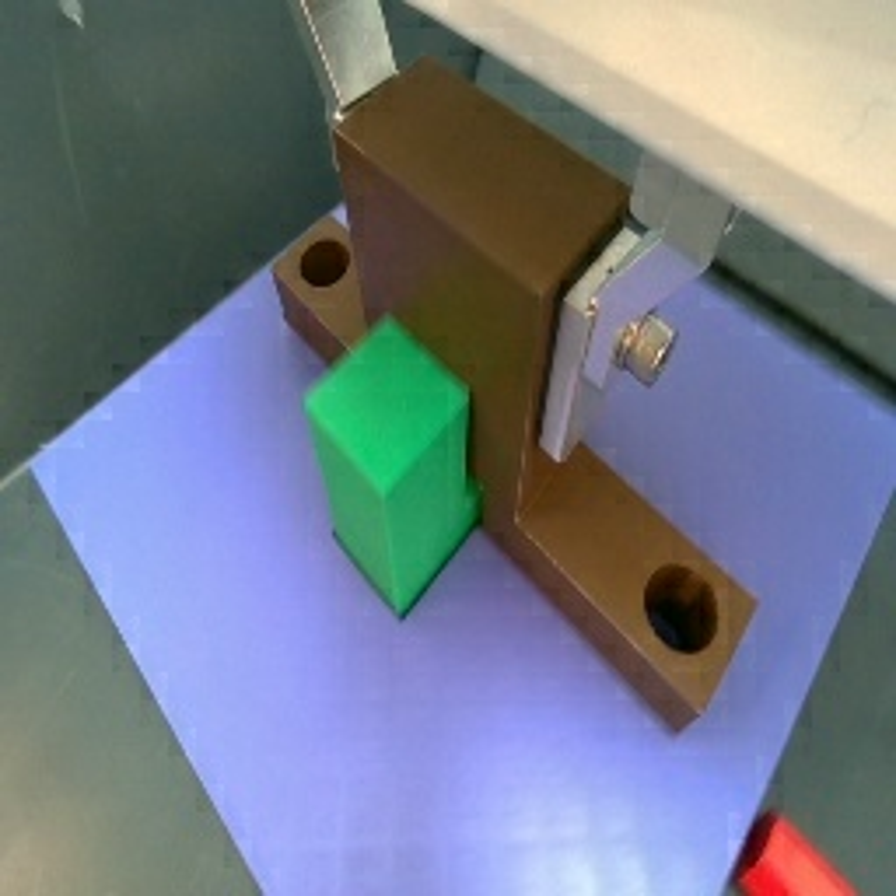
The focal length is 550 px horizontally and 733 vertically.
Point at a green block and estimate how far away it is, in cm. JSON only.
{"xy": [386, 456], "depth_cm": 13.1}
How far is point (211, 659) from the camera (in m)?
0.16
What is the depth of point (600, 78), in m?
0.07
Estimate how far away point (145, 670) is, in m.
0.16
